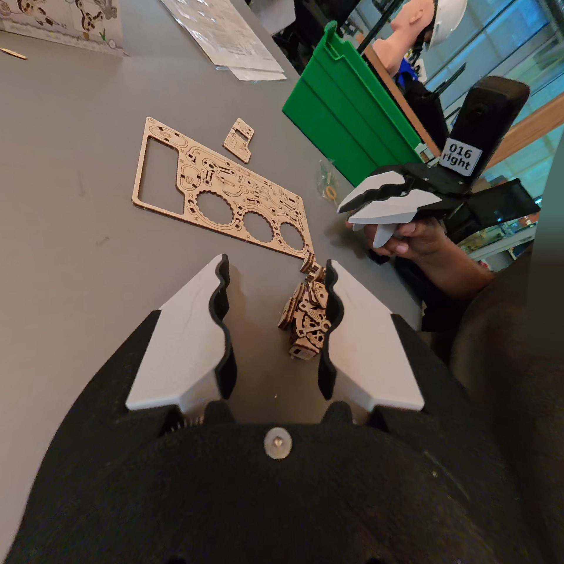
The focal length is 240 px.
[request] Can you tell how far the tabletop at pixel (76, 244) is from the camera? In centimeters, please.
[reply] 12.1cm
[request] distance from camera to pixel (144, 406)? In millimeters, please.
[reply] 61mm
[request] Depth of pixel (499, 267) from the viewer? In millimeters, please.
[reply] 3591mm
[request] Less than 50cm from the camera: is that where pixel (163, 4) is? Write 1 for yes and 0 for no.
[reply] 1
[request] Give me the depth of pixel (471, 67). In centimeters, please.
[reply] 469.4cm
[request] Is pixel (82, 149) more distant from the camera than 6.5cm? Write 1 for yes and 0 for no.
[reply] 1
